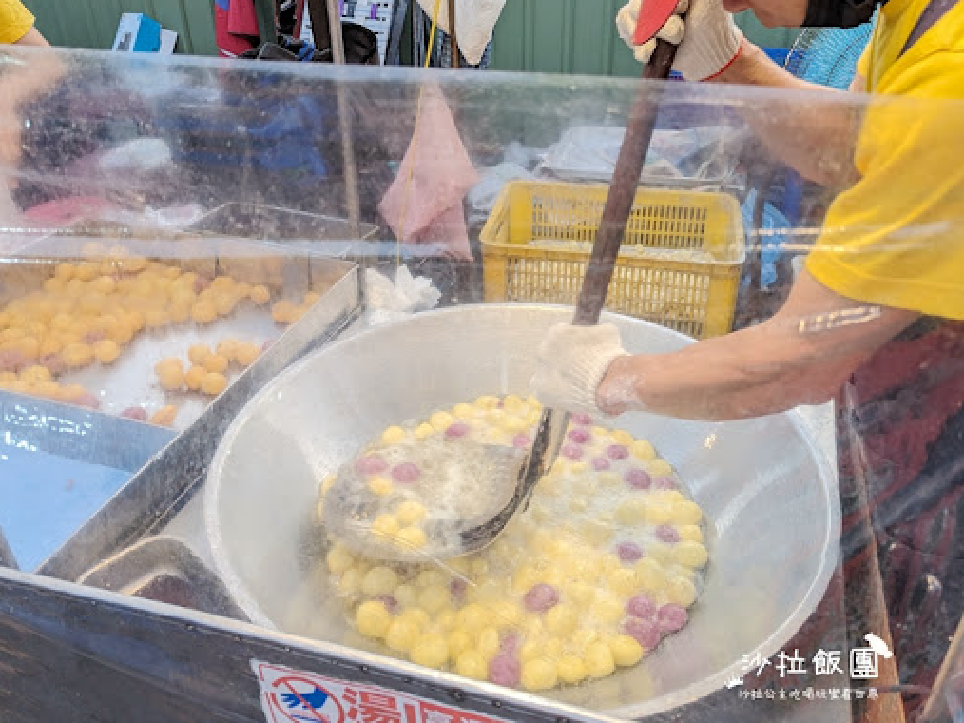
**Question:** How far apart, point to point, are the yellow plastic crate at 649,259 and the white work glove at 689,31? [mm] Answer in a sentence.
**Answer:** A string stretched from the yellow plastic crate at 649,259 to the white work glove at 689,31 would measure 314 mm.

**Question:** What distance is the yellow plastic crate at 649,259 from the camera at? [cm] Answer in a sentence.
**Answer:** From the lens, the yellow plastic crate at 649,259 is about 137.0 cm away.

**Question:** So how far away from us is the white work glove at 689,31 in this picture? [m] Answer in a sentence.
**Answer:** The z-distance from the camera to the white work glove at 689,31 is 1.387 m.

